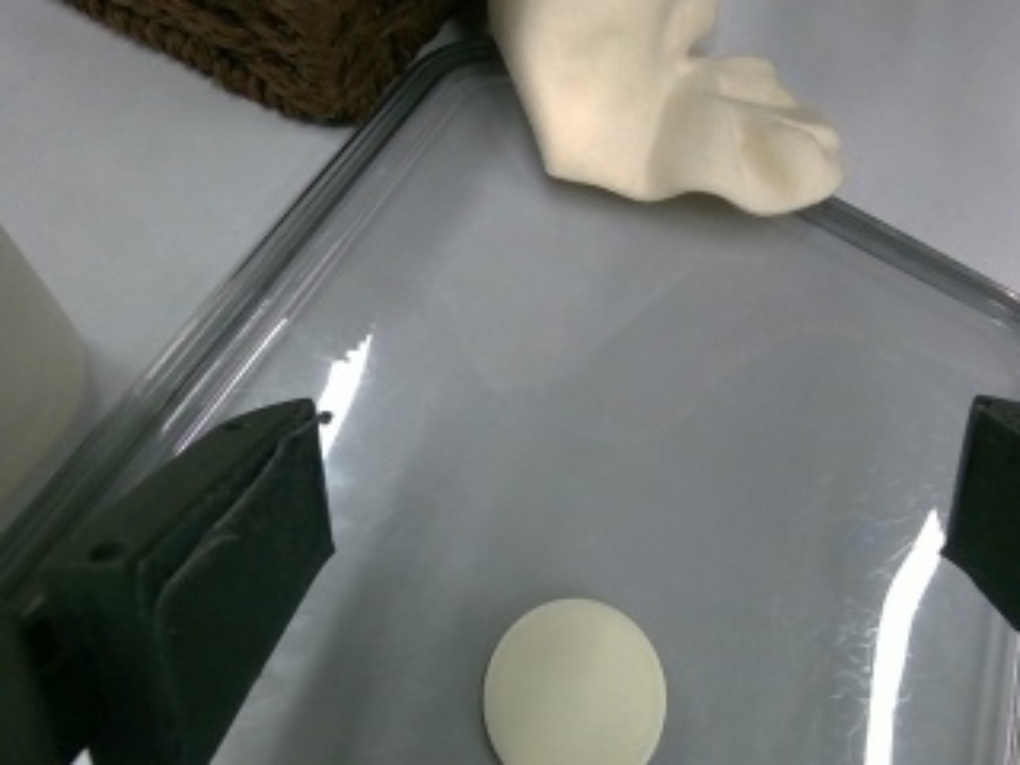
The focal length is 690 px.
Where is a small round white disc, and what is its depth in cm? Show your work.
Position in the image: (572, 702)
Edges: (486, 682), (664, 682)
Span in the image = 664 - 486 = 178 px
Actual span ≈ 3.5 cm
Distance = focal length · actual span / span in the image = 690 · 3.5 / 178 = 13.6 cm
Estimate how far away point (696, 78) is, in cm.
19.7
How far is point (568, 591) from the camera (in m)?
0.14
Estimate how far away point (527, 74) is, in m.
0.18
